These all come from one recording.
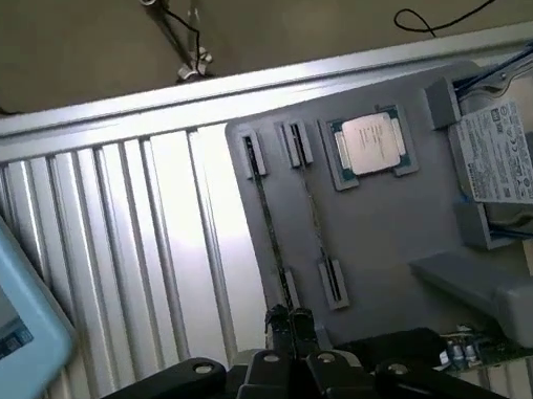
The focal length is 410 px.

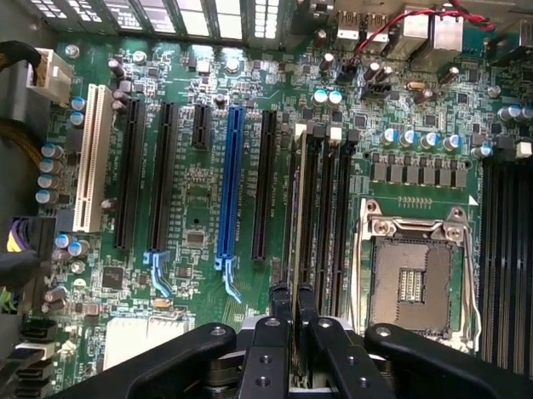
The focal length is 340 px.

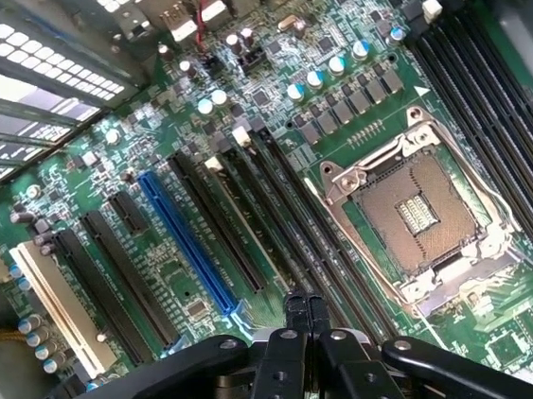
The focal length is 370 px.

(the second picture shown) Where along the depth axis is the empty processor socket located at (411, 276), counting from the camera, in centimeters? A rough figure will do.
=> 21 cm
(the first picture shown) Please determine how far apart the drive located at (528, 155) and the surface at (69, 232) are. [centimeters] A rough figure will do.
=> 33 cm
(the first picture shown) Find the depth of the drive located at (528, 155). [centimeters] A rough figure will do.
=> 23 cm
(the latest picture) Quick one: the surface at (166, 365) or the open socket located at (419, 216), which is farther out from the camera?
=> the open socket located at (419, 216)
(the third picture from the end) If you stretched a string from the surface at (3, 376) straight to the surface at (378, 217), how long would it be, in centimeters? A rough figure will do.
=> 31 cm
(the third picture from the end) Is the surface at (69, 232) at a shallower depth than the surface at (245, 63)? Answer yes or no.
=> yes
